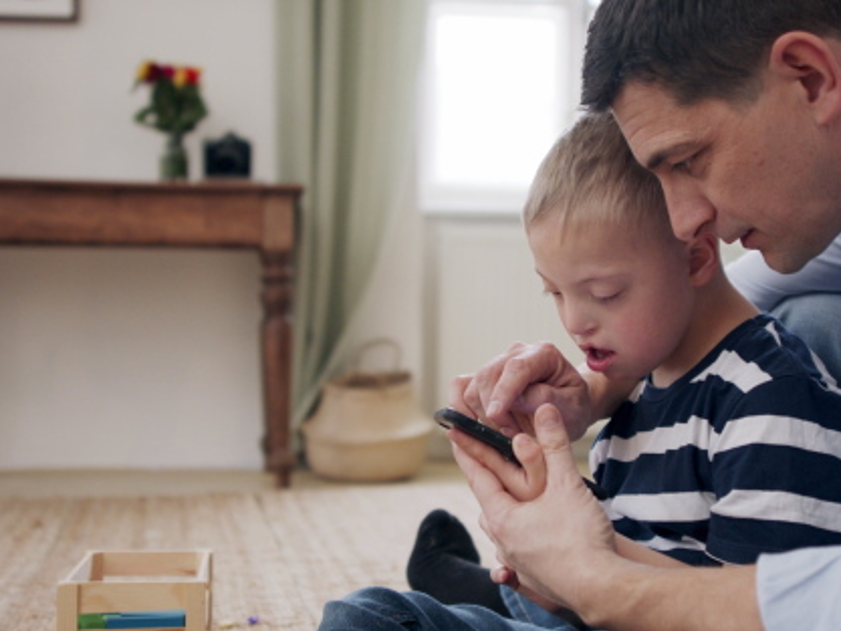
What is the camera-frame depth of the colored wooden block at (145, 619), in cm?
127.8
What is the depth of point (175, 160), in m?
3.09
